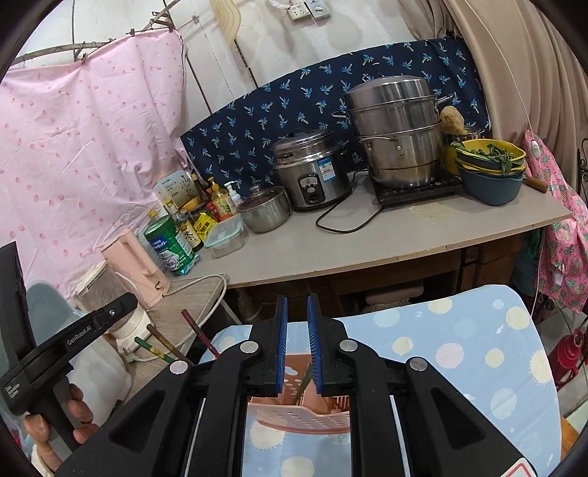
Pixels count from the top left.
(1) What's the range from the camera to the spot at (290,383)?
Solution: 10.8 inches
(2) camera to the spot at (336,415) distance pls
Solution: 7.5 inches
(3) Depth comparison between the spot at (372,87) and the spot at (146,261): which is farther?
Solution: the spot at (146,261)
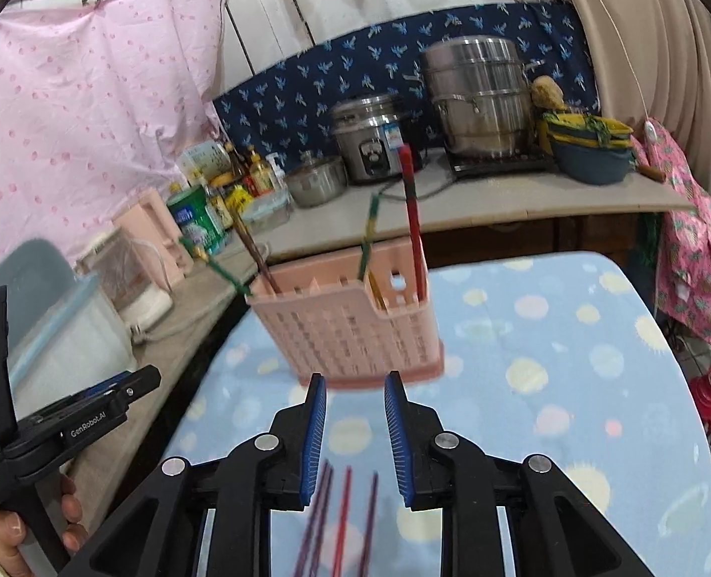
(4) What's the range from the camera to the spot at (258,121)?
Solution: 42.3 inches
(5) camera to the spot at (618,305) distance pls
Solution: 11.8 inches
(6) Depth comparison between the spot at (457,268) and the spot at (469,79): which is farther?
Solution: the spot at (469,79)
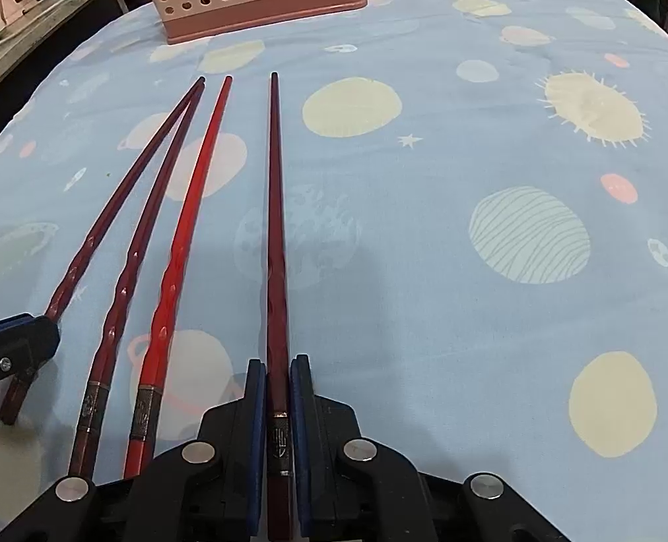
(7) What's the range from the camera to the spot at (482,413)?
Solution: 4.4 inches
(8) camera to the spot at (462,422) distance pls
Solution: 4.4 inches
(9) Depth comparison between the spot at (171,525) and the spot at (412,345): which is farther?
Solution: the spot at (412,345)
